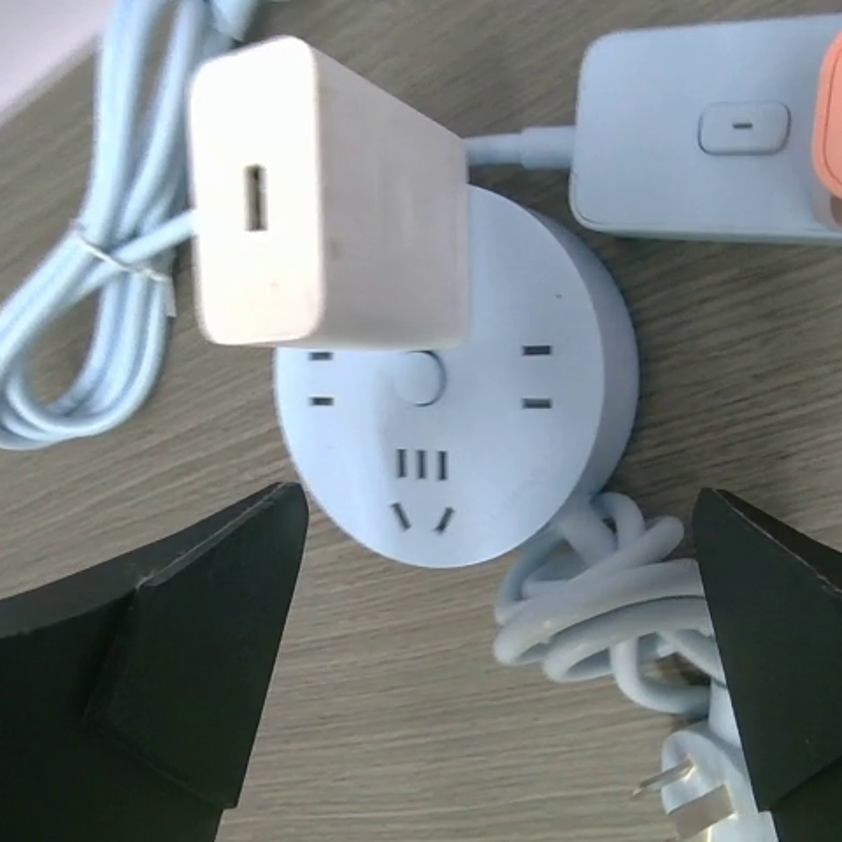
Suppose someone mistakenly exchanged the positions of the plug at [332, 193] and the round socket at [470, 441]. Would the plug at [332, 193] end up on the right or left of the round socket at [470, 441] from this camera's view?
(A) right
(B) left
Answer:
A
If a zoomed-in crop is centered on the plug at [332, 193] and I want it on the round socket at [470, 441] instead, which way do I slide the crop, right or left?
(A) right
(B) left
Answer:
A
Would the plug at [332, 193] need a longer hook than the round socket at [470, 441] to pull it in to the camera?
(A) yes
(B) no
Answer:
B
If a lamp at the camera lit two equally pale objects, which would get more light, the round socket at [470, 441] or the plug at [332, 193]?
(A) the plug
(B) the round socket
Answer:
A
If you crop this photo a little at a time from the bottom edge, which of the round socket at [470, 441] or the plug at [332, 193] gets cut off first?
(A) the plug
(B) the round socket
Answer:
B
